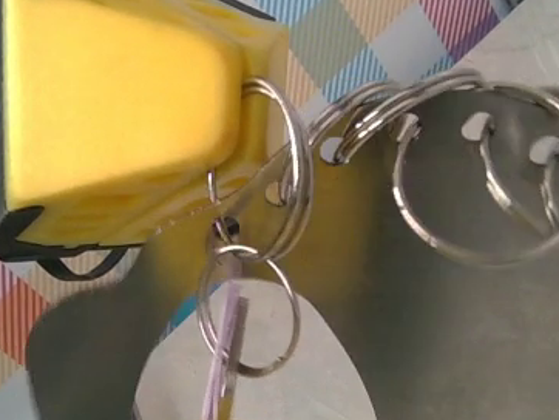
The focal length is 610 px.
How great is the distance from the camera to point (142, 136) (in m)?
0.081

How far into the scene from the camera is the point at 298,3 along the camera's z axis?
756 mm

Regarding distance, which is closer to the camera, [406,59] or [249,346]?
[249,346]

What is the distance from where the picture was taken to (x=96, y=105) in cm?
8.1

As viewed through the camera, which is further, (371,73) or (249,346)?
(371,73)

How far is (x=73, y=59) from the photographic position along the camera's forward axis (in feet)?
0.267

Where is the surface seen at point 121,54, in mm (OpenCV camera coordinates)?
(-21, -21, 80)

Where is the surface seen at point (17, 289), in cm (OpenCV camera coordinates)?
(-31.9, 9.7, 70.5)

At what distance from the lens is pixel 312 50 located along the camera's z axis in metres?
0.780

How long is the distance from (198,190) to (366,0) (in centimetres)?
75.9

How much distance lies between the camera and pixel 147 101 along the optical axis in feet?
0.264

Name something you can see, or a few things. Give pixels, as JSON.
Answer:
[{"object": "small split ring", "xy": [246, 306]}, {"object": "pale lilac tag", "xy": [218, 383]}]

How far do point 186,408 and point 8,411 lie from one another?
29.2 cm

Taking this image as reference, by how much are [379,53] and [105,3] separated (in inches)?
30.44

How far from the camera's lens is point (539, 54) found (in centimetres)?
69.7

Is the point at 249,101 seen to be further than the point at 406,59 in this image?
No

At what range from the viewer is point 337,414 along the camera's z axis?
1.608ft

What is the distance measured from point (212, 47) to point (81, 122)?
2.1cm
